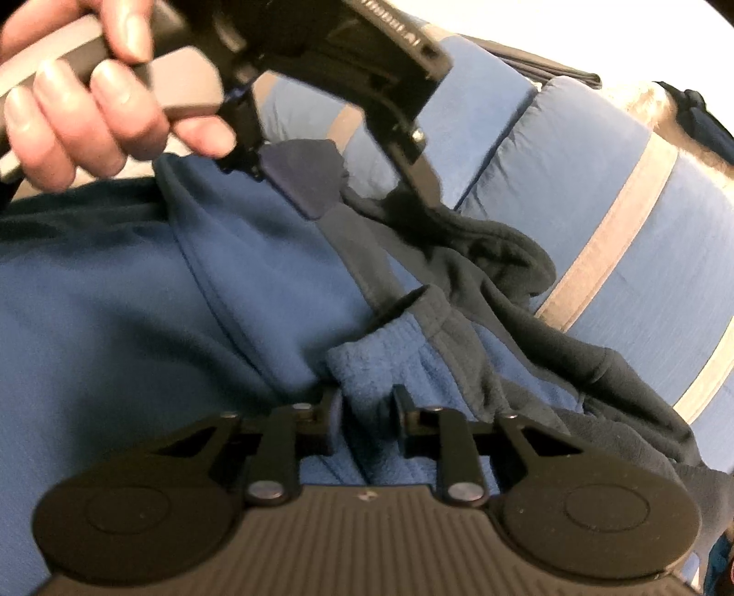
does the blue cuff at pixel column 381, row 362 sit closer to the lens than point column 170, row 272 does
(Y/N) Y
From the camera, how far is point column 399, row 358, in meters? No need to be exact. 0.15
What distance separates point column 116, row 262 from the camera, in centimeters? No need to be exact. 19
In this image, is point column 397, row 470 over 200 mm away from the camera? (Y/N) N
